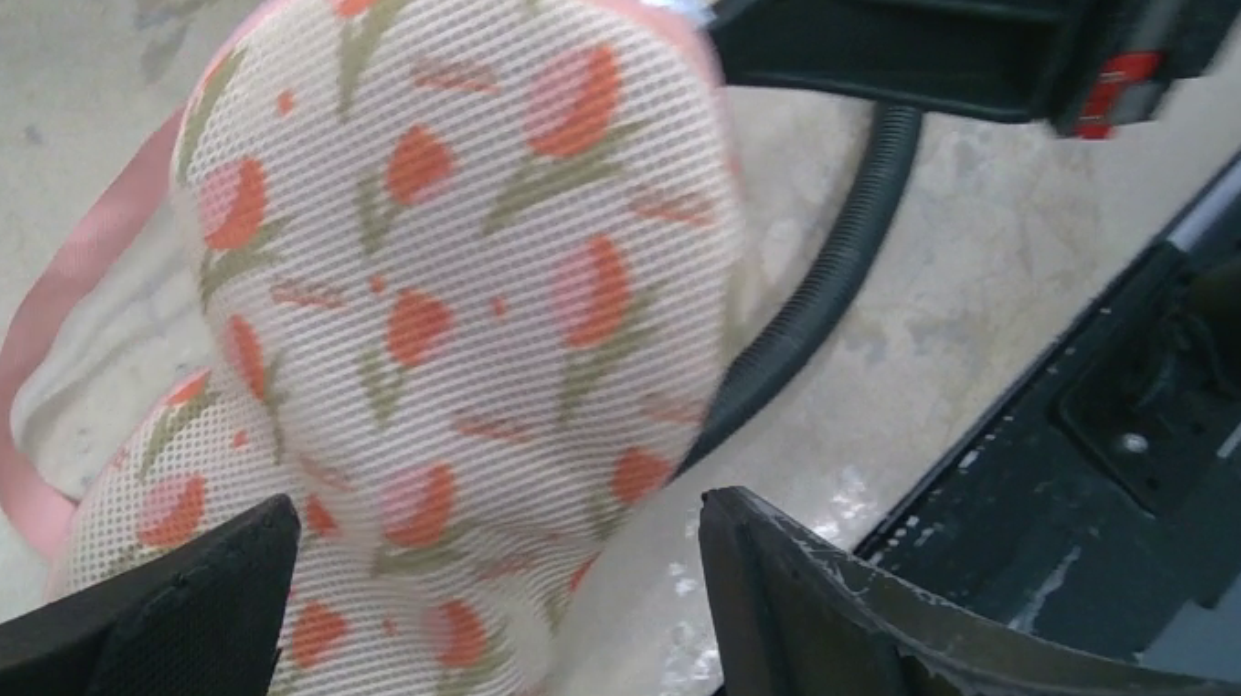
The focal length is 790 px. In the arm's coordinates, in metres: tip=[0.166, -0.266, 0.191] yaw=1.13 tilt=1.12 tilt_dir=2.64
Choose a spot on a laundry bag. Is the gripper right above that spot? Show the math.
Laundry bag: pixel (459, 274)
Where the gripper would land: (487, 539)
Gap right in the picture ≈ -0.011 m
Gap up in the picture ≈ 0.066 m
Picture right, in the arm's axes = (cos(yaw), sin(yaw)) = (cos(1.13), sin(1.13)) = (0.427, 0.904)
Picture up, in the arm's axes = (-sin(yaw), cos(yaw)) = (-0.904, 0.427)
Move = gap right × picture right + gap up × picture up = -0.011 × (0.427, 0.904) + 0.066 × (-0.904, 0.427) = (-0.064, 0.018) m
Target = tip + move = (0.166, -0.266) + (-0.064, 0.018) = (0.102, -0.248) m
Distance to move = √((-0.064)² + 0.018²) = 0.066 m
Lined up (within 0.02 m)? 0.066 ≥ 0.02, so no
